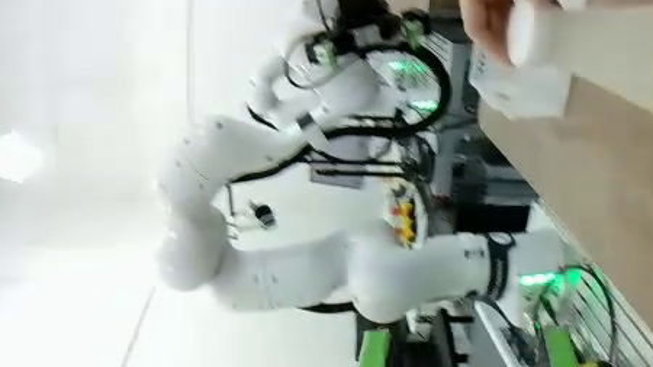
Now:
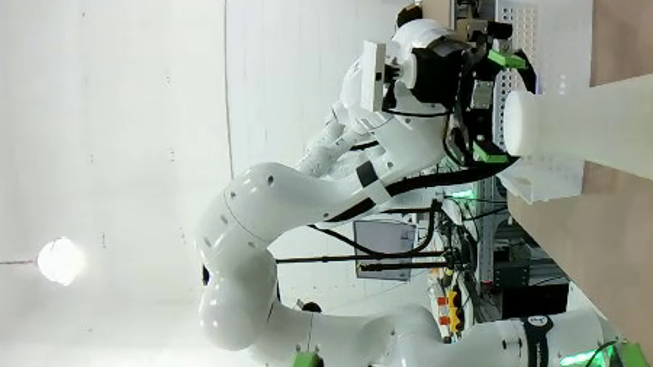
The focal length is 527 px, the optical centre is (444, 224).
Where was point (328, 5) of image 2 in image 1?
out of view
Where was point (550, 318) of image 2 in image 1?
[513, 236]
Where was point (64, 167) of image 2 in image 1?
[22, 63]
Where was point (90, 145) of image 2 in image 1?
[50, 40]
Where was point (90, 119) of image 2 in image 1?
[52, 14]
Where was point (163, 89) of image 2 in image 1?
out of view
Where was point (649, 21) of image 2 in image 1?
out of view
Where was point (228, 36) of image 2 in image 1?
out of view
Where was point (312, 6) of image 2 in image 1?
out of view
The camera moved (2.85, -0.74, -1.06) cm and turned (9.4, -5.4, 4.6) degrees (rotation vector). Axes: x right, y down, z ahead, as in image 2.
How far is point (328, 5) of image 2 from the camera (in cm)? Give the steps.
Same point in image 1: out of view, so can't triangulate
Estimated depth ≈ 424.3 cm
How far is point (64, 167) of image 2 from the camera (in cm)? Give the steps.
Same point in image 1: (22, 63)
Lens distortion: too large to triangulate
Estimated depth ≈ 394.9 cm
